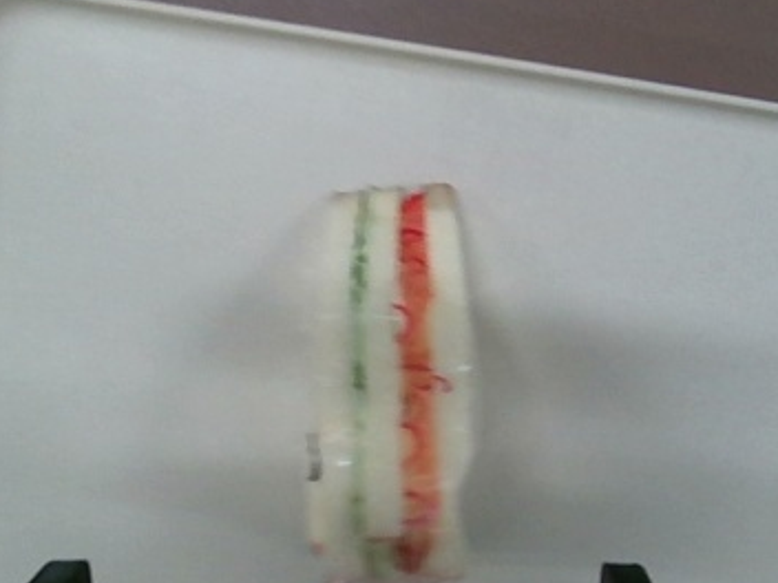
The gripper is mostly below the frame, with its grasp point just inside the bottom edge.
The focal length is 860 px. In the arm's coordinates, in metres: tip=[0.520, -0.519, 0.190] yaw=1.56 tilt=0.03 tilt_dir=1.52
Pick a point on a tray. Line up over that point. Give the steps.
Tray: pixel (102, 268)
Going straight down, the gripper lands at: (364, 417)
Error right in the image ~ -0.102 m
Error up in the image ~ 0.038 m
Image right, in the arm's axes = (cos(yaw), sin(yaw)) = (cos(1.56), sin(1.56)) = (0.011, 1.000)
Image up, in the arm's axes = (-sin(yaw), cos(yaw)) = (-1.000, 0.011)
Move = error right * image right + error up * image up = -0.102 * (0.011, 1.000) + 0.038 * (-1.000, 0.011) = (-0.039, -0.102) m
New position = tip + move = (0.520, -0.519) + (-0.039, -0.102) = (0.481, -0.621) m
Distance to move = sqrt((-0.039)**2 + (-0.102)**2) = 0.109 m
Already lined up (within 0.02 m)? 0.109 >= 0.02, so no
